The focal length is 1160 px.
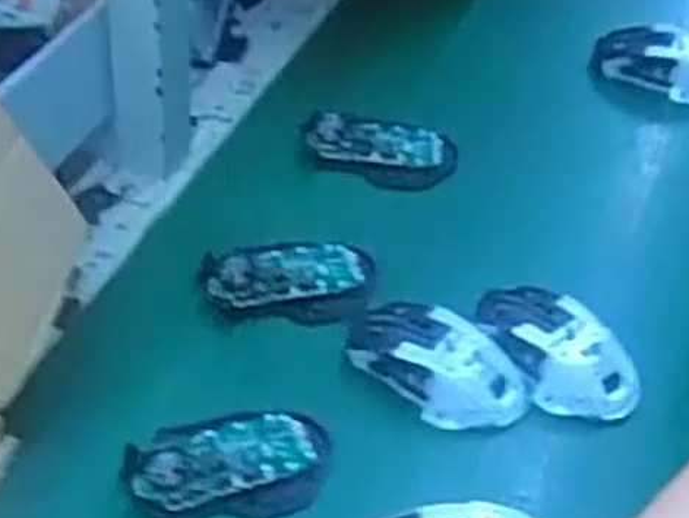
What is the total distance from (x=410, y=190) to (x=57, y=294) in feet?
0.904

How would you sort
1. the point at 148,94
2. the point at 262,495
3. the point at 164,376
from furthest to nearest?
the point at 148,94, the point at 164,376, the point at 262,495

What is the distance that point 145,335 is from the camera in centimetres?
72.4

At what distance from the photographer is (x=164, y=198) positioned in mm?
836

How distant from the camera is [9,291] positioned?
0.699 m

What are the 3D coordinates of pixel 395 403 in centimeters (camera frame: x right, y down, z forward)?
(3.1, 8.9, 71.0)

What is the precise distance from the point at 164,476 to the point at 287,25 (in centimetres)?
50.3

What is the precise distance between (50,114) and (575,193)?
1.288ft

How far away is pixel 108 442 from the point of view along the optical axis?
0.666m

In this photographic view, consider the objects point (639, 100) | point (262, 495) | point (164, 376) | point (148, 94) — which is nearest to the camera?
point (262, 495)

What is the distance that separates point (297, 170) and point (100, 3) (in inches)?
7.38

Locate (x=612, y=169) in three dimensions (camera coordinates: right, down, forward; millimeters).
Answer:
(209, -70, 909)

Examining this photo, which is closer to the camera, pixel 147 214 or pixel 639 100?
pixel 147 214

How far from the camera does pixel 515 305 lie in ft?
2.445

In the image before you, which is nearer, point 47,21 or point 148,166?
point 47,21

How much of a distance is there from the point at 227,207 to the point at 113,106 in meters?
0.102

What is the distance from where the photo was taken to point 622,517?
68.7 cm

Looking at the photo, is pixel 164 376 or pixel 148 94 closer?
pixel 164 376

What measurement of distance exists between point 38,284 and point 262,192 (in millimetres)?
189

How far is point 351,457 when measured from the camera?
0.672 metres

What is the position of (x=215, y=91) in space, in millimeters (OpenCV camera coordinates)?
(-102, -132, 931)

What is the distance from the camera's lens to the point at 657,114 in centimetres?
95.5

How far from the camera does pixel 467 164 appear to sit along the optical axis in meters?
0.883
